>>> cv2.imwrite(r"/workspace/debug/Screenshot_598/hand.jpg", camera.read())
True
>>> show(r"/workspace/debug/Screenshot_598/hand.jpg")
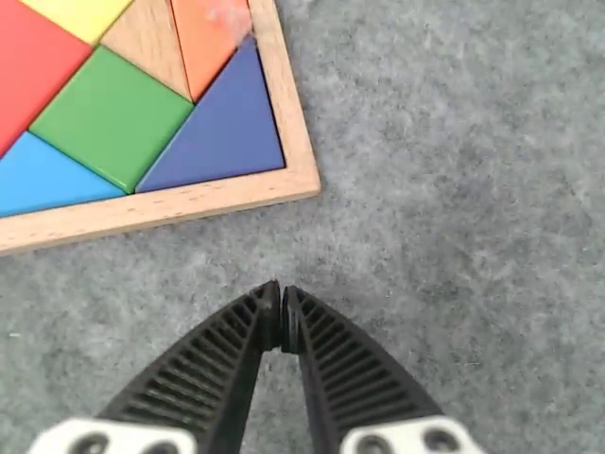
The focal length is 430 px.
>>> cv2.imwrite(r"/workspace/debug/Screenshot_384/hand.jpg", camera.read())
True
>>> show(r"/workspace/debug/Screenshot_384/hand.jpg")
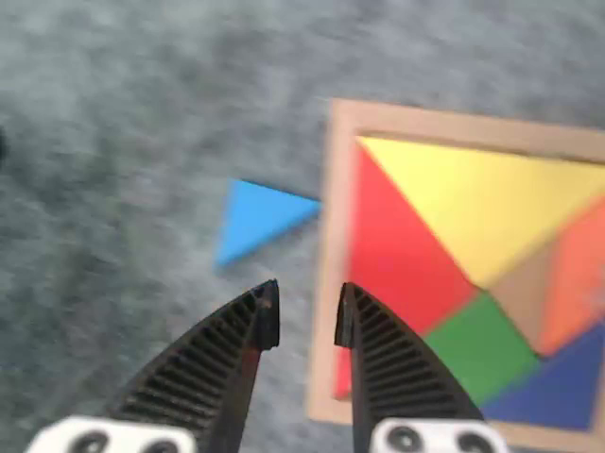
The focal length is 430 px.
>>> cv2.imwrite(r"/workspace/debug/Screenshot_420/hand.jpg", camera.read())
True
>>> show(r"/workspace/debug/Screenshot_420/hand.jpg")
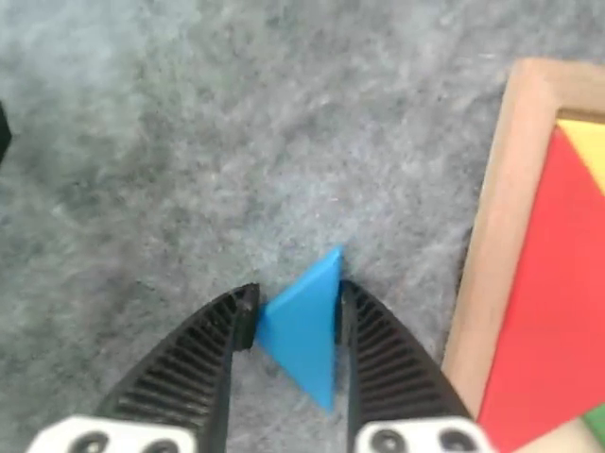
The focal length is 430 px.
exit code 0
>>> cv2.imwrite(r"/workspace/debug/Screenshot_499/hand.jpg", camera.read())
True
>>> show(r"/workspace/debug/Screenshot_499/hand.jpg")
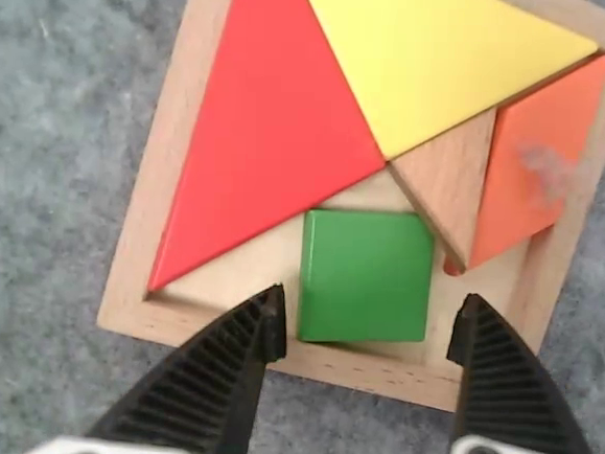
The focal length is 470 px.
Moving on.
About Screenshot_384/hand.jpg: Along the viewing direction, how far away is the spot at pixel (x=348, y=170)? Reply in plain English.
The estimated depth of the spot at pixel (x=348, y=170) from the camera is 17.1 centimeters.
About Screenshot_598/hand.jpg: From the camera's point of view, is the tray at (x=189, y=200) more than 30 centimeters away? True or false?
False
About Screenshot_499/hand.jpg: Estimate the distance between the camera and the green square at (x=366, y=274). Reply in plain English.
The camera sees the green square at (x=366, y=274) at a depth of 13.3 centimeters.
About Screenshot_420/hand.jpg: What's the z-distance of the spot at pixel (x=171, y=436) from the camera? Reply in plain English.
The spot at pixel (x=171, y=436) sits 7.3 centimeters from the camera.
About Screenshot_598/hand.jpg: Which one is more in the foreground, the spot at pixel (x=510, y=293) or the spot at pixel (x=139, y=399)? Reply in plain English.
In the depth comparison of the spot at pixel (x=510, y=293) and the spot at pixel (x=139, y=399), the closer one is the spot at pixel (x=139, y=399).
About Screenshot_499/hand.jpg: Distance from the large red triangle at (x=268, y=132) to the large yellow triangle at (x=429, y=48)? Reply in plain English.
As the crow flies, the large yellow triangle at (x=429, y=48) to the large red triangle at (x=268, y=132) is 4.9 centimeters.
